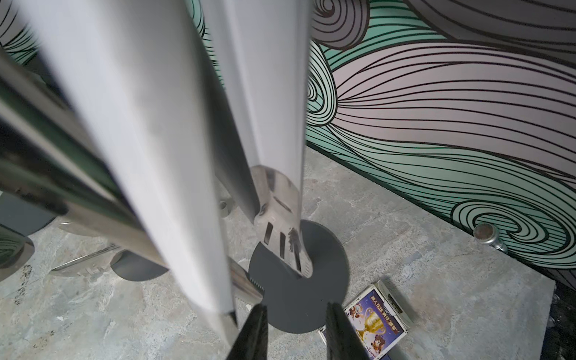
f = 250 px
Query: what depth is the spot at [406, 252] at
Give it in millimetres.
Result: 355 millimetres
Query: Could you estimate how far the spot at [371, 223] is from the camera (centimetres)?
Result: 38.0 centimetres
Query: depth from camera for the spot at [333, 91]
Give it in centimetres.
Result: 35.5 centimetres
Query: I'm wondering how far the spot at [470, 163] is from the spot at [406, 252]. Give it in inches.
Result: 5.5 inches
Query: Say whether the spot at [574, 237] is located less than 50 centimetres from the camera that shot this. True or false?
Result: True
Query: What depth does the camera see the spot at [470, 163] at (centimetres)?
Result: 29.0 centimetres
